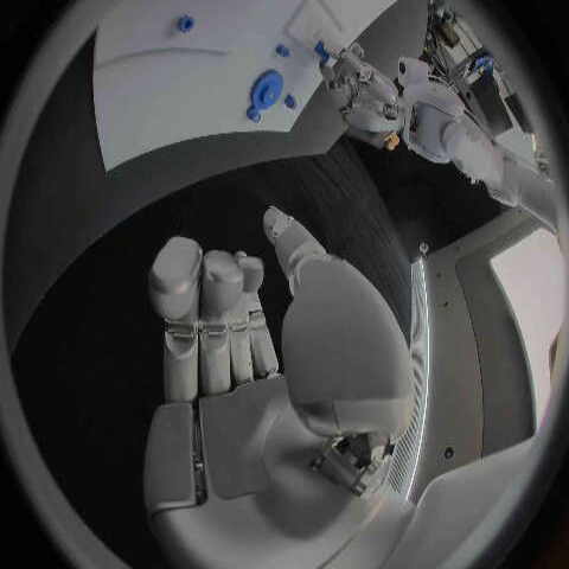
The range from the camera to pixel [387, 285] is 1.37 m.
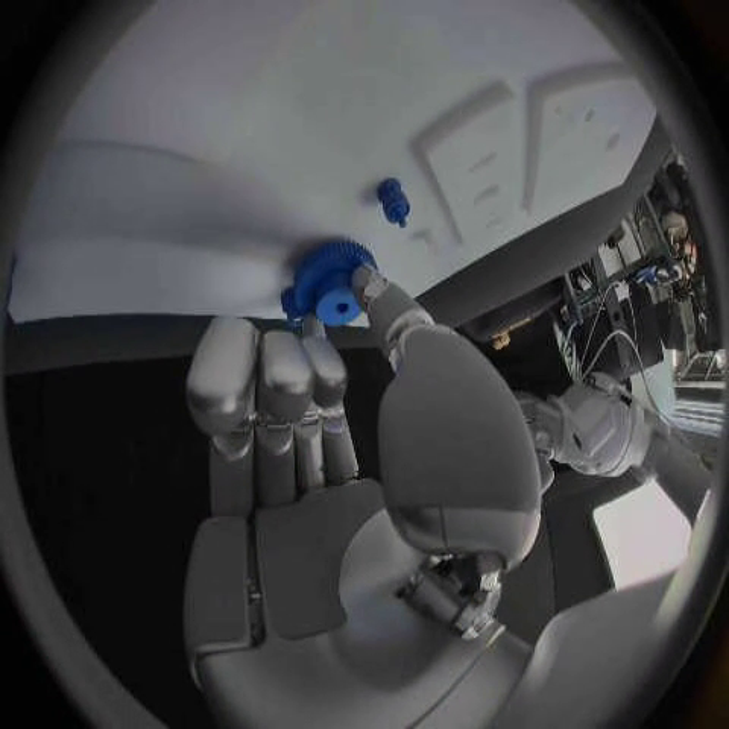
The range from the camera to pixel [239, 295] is 0.13 m.
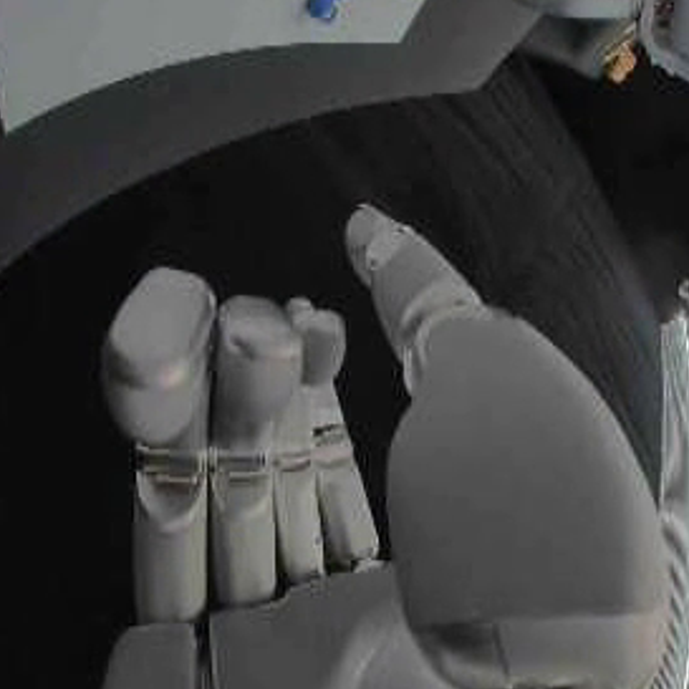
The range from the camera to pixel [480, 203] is 1.05 m.
